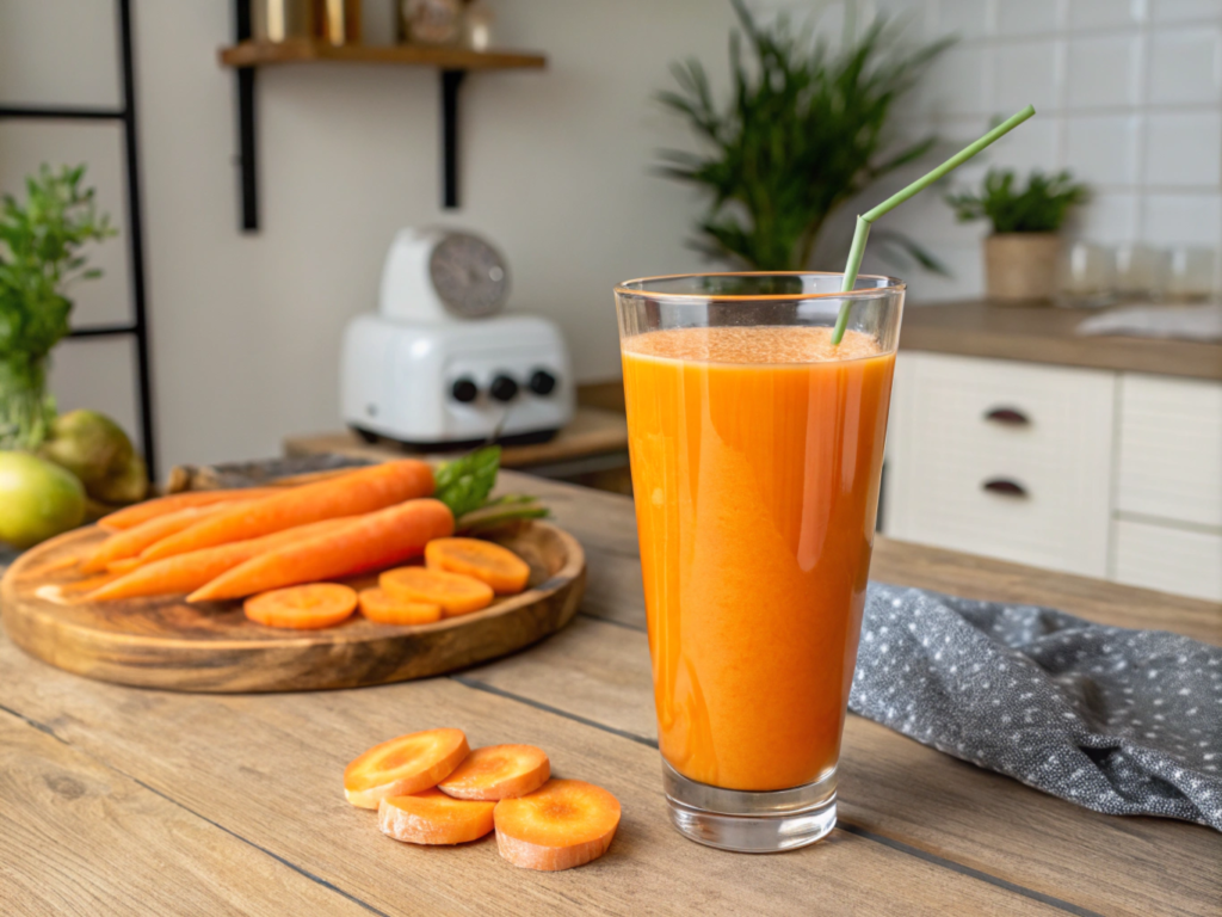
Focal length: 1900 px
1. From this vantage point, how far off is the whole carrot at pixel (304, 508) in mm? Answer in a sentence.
The whole carrot at pixel (304, 508) appears at a camera distance of 775 millimeters.
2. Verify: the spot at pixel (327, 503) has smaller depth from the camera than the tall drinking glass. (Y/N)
N.
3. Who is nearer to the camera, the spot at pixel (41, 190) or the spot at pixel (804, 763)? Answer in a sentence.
Between the spot at pixel (41, 190) and the spot at pixel (804, 763), the one closer to the camera is the spot at pixel (804, 763).
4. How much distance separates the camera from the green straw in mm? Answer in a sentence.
The photo places the green straw at a depth of 593 millimeters.
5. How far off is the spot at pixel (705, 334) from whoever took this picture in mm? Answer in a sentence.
The z-distance from the camera to the spot at pixel (705, 334) is 595 millimeters.
